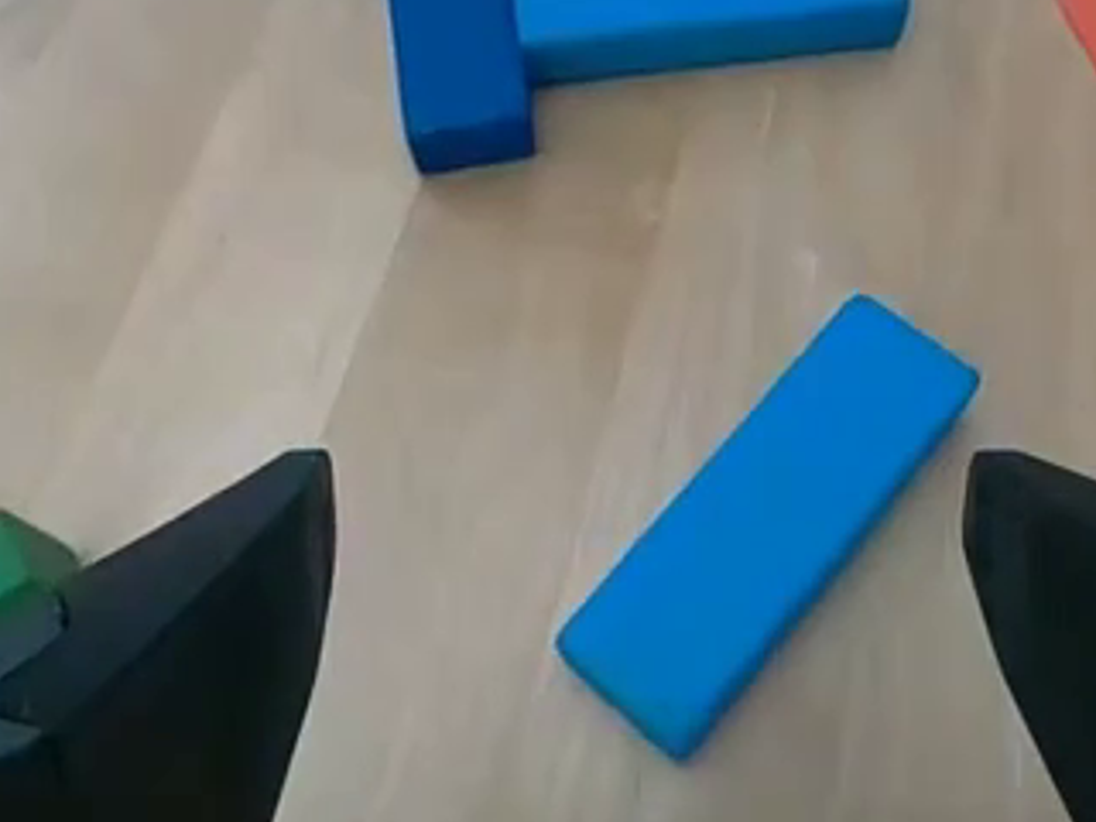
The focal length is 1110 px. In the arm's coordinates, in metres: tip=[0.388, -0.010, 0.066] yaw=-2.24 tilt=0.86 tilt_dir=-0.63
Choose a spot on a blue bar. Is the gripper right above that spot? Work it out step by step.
Blue bar: at (765, 522)
Spot straight below the gripper: (629, 657)
Offset right in the image ≈ 0.021 m
Offset up in the image ≈ 0.019 m
Image right, in the arm's axes = (cos(yaw), sin(yaw)) = (cos(-2.24), sin(-2.24)) = (-0.620, -0.784)
Image up, in the arm's axes = (-sin(yaw), cos(yaw)) = (0.784, -0.620)
Move = offset right × image right + offset up × image up = 0.021 × (-0.620, -0.784) + 0.019 × (0.784, -0.620) = (0.002, -0.028) m
New position = tip + move = (0.388, -0.010) + (0.002, -0.028) = (0.390, -0.038) m
Length of the move = √(0.002² + (-0.028)²) = 0.028 m
Lined up (within 0.02 m)? 0.028 ≥ 0.02, so no
